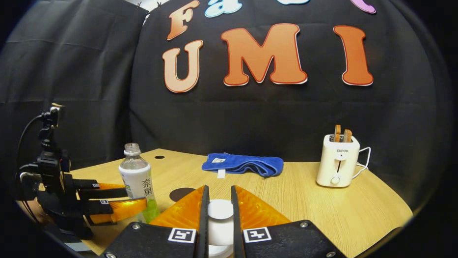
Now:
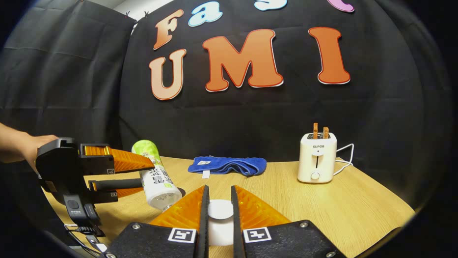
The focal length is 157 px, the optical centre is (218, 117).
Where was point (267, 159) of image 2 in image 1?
[284, 159]
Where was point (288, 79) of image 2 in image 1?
[312, 77]
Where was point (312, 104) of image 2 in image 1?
[334, 104]
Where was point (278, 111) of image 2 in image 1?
[300, 110]
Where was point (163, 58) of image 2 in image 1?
[178, 49]
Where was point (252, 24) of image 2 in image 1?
[274, 18]
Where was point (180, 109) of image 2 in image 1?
[195, 102]
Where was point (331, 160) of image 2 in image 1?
[352, 165]
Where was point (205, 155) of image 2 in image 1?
[219, 152]
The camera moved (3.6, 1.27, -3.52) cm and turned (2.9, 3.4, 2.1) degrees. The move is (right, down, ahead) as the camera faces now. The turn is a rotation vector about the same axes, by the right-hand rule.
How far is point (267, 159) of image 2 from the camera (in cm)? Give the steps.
Same point in image 1: (284, 159)
Lens distortion: too large to triangulate
Estimated depth ≈ 62.5 cm
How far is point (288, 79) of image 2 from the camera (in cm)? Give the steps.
Same point in image 1: (312, 77)
Lens distortion: too large to triangulate
Estimated depth ≈ 53.5 cm
